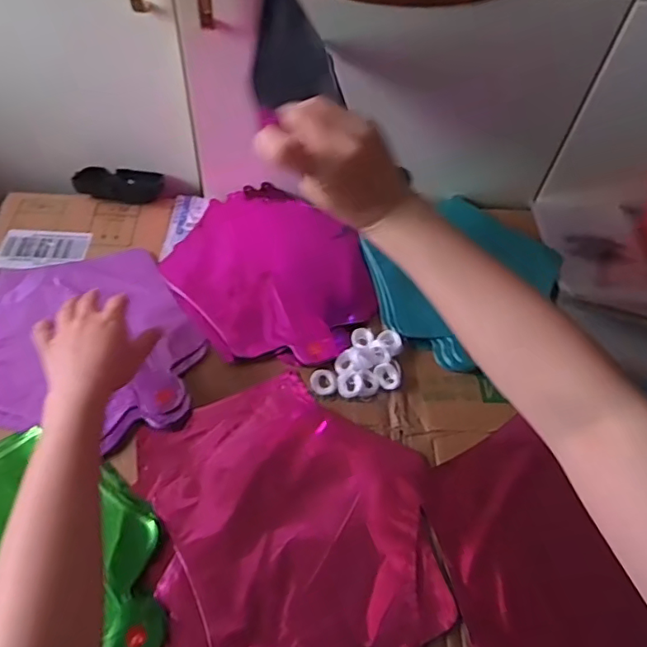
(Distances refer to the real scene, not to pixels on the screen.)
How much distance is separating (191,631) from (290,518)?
0.118 m

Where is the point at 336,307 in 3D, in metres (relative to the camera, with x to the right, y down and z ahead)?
(0.015, -0.019, 0.667)

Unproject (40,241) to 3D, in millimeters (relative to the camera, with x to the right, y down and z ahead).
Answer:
(-347, -101, 685)

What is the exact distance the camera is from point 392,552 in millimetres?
501

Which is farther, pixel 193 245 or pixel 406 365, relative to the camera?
pixel 193 245

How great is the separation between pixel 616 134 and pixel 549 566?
1.066 meters

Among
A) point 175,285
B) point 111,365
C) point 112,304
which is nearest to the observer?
point 111,365

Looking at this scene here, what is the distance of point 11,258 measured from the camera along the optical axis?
666 mm

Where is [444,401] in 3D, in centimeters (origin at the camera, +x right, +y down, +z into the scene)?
(12.9, 8.3, 59.6)

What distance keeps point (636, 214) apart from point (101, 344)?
75.8 cm

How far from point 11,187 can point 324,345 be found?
55.5cm

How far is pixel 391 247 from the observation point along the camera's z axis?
0.419 m

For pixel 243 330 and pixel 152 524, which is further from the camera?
pixel 243 330

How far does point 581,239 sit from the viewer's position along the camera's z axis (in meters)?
0.782

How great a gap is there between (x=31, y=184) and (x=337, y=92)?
506 mm

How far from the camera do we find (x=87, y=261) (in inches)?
26.19

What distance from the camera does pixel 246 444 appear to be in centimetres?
54.5

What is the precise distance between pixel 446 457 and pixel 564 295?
267 millimetres

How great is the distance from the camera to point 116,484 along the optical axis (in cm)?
51.5

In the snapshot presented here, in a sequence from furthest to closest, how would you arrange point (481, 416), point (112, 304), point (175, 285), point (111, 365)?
point (175, 285)
point (481, 416)
point (112, 304)
point (111, 365)

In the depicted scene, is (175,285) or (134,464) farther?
(175,285)

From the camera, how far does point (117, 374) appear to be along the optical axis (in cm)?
46.7

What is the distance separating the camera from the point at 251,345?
2.004ft
